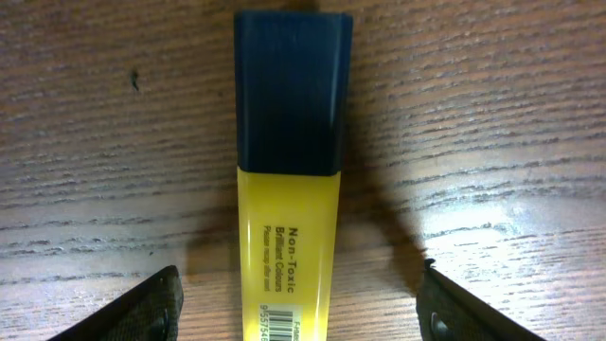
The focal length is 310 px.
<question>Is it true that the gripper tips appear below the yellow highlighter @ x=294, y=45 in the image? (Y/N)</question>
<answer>Y.</answer>
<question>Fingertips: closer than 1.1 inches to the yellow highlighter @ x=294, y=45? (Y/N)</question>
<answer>N.</answer>
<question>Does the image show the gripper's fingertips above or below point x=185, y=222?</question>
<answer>Below.</answer>
